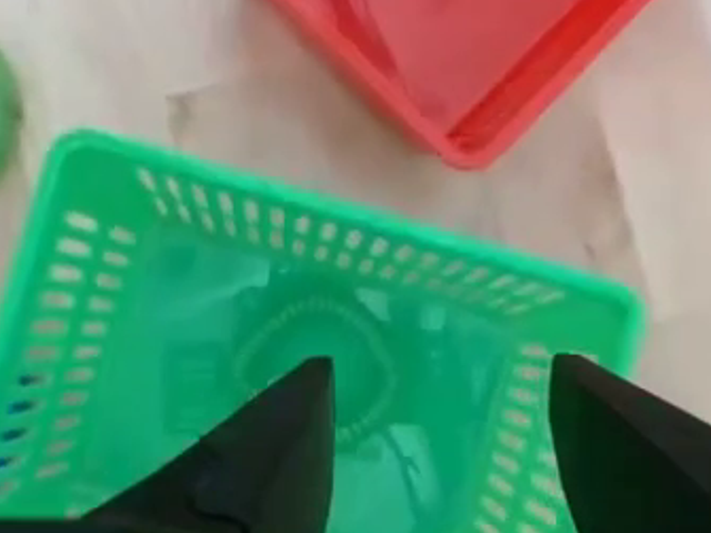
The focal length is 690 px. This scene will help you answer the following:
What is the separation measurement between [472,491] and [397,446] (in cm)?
2.7

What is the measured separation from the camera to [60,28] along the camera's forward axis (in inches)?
8.69

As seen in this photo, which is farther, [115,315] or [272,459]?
[115,315]

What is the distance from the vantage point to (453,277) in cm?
19.3

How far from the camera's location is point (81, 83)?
8.66 inches

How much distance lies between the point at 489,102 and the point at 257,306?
0.10 m

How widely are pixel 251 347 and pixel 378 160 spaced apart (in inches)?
2.89

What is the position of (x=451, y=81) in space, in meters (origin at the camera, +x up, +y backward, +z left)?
(0.061, -0.227, -0.032)

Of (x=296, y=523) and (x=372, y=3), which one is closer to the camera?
(x=296, y=523)

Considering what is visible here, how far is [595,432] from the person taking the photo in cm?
8.6

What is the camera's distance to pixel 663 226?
233 mm

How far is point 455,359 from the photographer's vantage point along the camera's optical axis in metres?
0.22

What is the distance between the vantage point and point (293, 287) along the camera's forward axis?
0.22m

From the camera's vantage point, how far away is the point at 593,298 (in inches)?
6.92

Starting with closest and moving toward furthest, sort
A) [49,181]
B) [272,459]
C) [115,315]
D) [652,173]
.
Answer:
[272,459]
[49,181]
[115,315]
[652,173]

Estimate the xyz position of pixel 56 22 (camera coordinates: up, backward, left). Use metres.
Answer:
(0.078, -0.221, 0.096)

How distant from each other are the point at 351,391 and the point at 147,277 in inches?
2.90

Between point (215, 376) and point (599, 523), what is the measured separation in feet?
0.49

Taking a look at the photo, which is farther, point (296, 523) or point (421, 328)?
point (421, 328)

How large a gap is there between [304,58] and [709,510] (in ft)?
0.64

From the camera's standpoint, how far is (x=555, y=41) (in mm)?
227

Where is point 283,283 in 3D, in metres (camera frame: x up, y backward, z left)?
(-0.005, -0.219, 0.023)

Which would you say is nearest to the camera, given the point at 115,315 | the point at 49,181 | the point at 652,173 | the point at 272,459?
the point at 272,459
